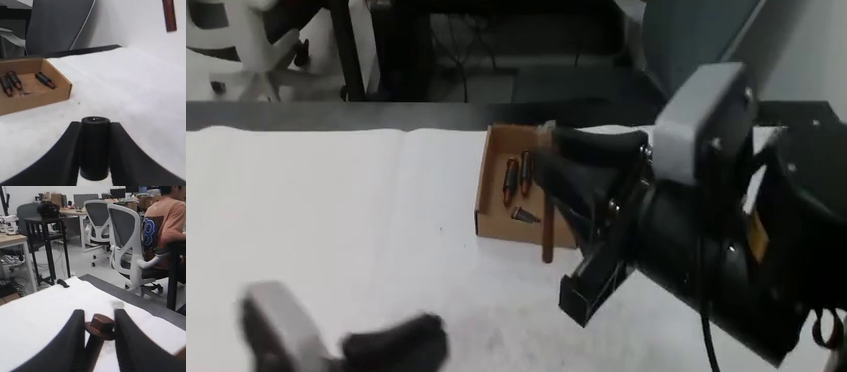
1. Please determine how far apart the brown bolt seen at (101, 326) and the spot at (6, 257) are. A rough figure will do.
I get 3.3 metres.
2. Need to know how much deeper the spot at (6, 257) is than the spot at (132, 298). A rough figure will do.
The gap is 2.4 metres.
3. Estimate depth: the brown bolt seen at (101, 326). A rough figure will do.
0.1 metres or so.
